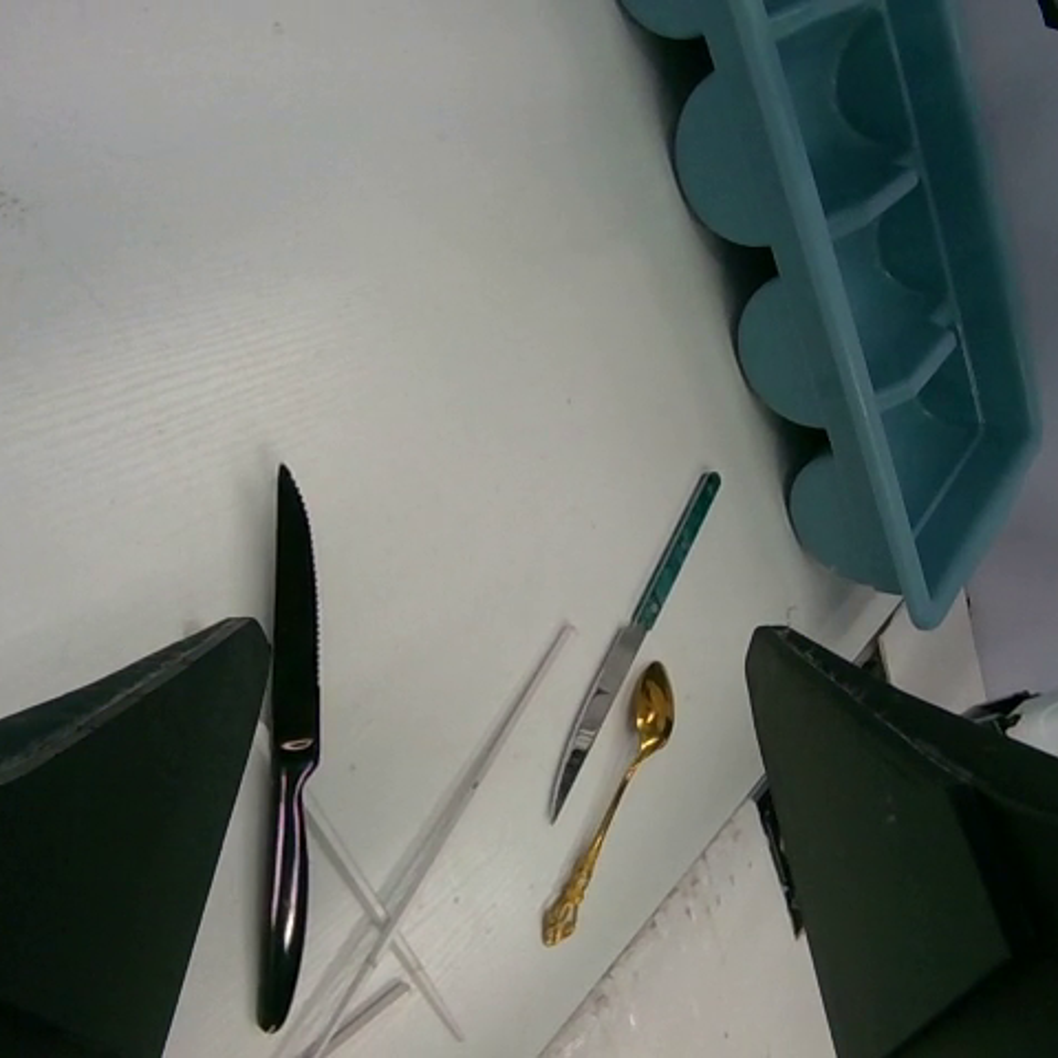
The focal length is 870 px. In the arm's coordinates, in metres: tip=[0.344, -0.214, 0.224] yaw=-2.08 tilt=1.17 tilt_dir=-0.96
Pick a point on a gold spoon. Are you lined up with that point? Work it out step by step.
Gold spoon: at (653, 704)
Going straight down, the gripper lands at: (100, 631)
Error right in the picture: about 0.292 m
Error up in the picture: about -0.042 m
Picture right, in the arm's axes = (cos(yaw), sin(yaw)) = (cos(-2.08), sin(-2.08)) = (-0.487, -0.873)
Picture up, in the arm's axes = (-sin(yaw), cos(yaw)) = (0.873, -0.487)
Move = error right * picture right + error up * picture up = 0.292 * (-0.487, -0.873) + (-0.042) * (0.873, -0.487) = (-0.179, -0.234) m
New position = tip + move = (0.344, -0.214) + (-0.179, -0.234) = (0.165, -0.448) m
Length of the move = sqrt((-0.179)^2 + (-0.234)^2) = 0.295 m
Lined up (within 0.02 m)? 0.295 >= 0.02, so no
